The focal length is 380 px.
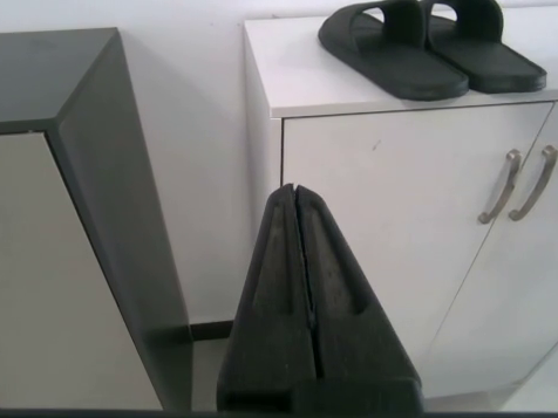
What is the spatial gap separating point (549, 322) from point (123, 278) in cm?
58.6

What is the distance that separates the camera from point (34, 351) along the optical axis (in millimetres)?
431

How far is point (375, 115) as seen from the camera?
29.6 cm

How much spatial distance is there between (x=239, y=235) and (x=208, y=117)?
0.232 m

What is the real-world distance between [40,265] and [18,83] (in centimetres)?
16.3

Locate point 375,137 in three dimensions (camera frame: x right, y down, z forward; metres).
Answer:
(0.076, -0.057, 0.308)

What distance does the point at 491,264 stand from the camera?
0.445m

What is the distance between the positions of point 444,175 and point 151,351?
409mm

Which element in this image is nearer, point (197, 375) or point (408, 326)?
point (408, 326)

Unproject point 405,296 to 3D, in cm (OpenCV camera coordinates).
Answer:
(15.1, 10.6, 46.4)

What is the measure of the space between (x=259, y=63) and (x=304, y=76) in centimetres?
4.8

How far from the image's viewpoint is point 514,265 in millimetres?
453

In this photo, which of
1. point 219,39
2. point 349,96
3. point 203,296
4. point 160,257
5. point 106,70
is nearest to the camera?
point 349,96

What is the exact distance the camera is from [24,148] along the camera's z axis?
0.894 feet

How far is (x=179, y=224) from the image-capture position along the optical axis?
0.635 metres

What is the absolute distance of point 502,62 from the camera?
0.310 m

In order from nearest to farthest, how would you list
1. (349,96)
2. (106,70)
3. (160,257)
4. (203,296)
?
(349,96) < (106,70) < (160,257) < (203,296)

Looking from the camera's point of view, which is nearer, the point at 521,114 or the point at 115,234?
the point at 521,114

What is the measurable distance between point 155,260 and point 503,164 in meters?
0.441

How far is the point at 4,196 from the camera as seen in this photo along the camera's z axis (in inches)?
11.59

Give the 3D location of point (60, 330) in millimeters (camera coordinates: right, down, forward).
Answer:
(-244, 136, 413)

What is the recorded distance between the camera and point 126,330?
0.430 m

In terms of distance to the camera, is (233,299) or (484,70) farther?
(233,299)
